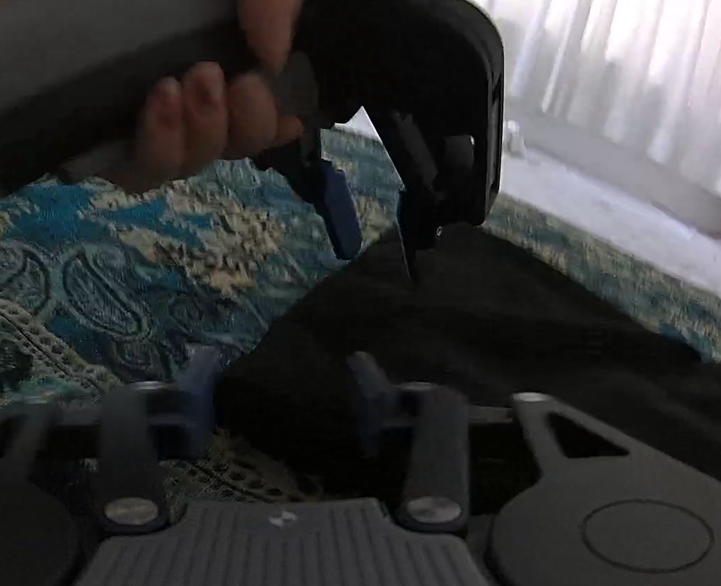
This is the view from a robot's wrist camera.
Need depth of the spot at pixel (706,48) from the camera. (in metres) Approximately 1.377 metres.
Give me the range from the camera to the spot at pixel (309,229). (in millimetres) Maybe 327 millimetres.
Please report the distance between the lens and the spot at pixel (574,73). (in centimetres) 153.3 centimetres.
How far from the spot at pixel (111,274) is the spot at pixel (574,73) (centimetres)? Roughly 172.1 centimetres in a straight line.
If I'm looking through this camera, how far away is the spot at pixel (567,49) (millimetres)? The spot at pixel (567,49) sits about 1506 millimetres away.
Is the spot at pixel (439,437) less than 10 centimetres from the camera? Yep
